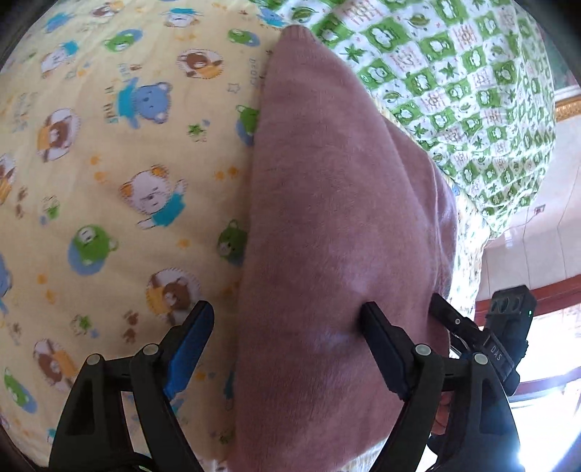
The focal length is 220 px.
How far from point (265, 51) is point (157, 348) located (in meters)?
0.203

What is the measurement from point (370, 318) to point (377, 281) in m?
0.025

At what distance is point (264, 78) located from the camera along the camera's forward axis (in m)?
0.125

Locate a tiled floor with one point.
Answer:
(527, 236)

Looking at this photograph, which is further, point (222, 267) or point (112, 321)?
point (222, 267)

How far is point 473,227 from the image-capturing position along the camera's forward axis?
0.414 m

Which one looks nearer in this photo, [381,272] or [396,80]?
[381,272]

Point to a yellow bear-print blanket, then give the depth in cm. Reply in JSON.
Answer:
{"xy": [109, 182], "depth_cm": 7.8}

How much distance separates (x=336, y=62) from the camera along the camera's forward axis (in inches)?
4.75

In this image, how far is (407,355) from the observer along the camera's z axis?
69 mm

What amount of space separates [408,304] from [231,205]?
5.26 inches

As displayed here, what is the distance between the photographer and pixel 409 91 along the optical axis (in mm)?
211

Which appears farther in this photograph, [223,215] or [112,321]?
[223,215]

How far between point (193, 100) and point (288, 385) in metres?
0.156

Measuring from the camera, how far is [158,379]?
56 mm

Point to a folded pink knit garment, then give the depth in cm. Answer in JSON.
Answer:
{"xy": [327, 225], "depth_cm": 10.1}

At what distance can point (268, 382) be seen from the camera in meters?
0.089

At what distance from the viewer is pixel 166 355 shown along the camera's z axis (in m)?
0.066

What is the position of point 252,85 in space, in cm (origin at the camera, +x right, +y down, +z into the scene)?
(-2.2, -10.7, 12.2)

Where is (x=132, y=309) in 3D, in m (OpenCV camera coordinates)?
(-0.073, 0.031, 0.086)
